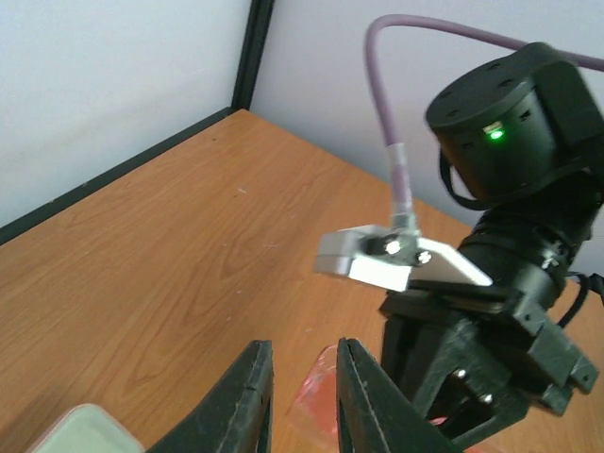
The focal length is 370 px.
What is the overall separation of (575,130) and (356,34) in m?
0.500

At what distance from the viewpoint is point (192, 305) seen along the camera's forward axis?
1.230 feet

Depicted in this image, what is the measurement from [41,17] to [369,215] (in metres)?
0.454

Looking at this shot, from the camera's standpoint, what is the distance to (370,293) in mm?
460

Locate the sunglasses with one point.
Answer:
(316, 415)

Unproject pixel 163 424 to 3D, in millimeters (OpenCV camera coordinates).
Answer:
(-108, 157, 293)

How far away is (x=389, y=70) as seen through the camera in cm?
60.8

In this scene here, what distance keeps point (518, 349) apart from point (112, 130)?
495 mm

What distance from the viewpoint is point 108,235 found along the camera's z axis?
0.402 metres

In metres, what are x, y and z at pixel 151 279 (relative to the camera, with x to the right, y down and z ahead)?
(-0.152, 0.054, 0.381)

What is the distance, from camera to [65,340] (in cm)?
31.4

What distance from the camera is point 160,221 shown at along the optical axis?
17.31 inches

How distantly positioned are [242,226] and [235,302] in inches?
4.58

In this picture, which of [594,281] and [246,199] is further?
[594,281]

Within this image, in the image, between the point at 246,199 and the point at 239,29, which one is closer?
the point at 246,199

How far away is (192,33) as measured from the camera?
526 mm

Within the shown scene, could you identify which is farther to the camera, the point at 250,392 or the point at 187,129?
the point at 187,129

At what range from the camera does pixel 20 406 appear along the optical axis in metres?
0.273
